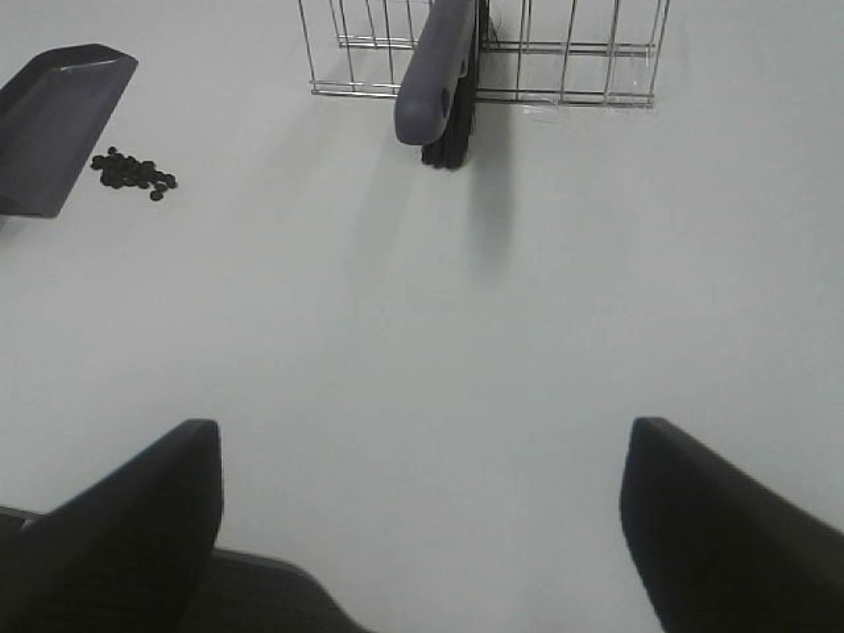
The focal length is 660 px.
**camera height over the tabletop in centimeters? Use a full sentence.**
The lens's height over the tabletop is 34.5 centimetres.

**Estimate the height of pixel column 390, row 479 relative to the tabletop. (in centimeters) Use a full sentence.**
Pixel column 390, row 479 is 0.0 centimetres above the tabletop.

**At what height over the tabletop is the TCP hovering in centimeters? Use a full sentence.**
The fingertips are 23.3 centimetres off the tabletop.

